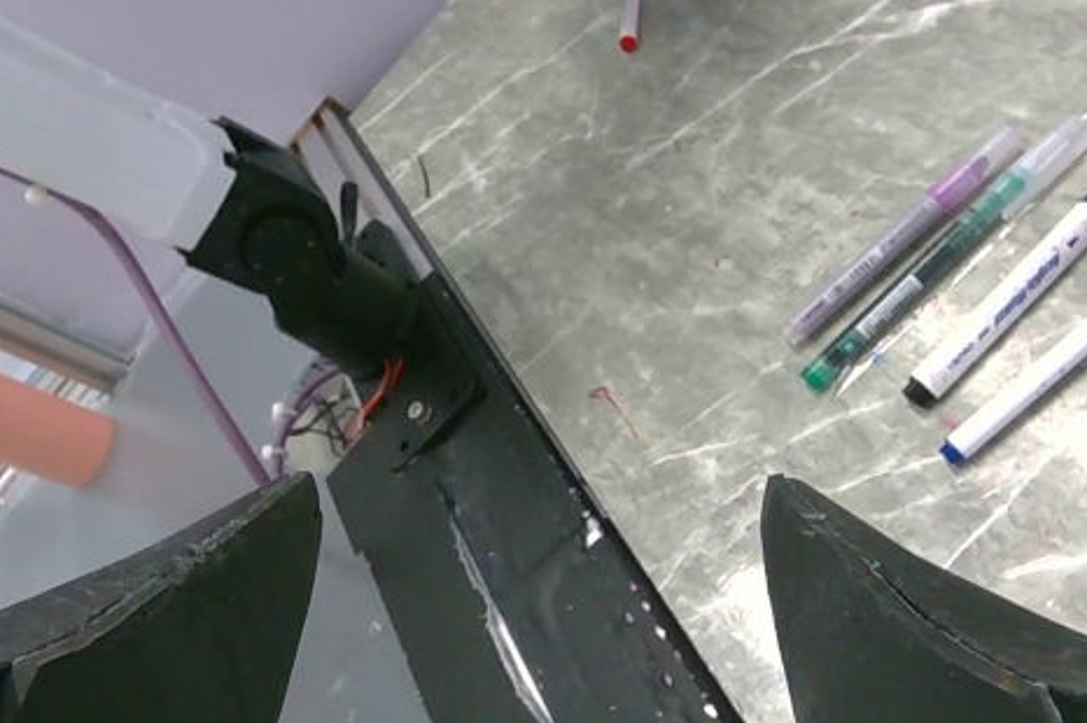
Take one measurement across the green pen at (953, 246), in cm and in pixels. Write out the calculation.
True size ~ 14.1 cm
Edge pixels: (806, 380), (1086, 127)
Size in pixels = sqrt((1086 - 806)**2 + (380 - 127)**2) = 377 px
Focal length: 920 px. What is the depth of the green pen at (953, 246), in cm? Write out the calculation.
Depth = focal length * true size / size in pixels = 920 * 14.1 / 377 = 34.4 cm
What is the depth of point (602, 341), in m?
0.459
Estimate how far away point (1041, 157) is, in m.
0.346
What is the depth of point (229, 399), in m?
0.660
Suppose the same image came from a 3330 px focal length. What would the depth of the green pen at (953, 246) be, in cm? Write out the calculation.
Depth = focal length * true size / size in pixels = 3330 * 14.1 / 377 = 124.5 cm
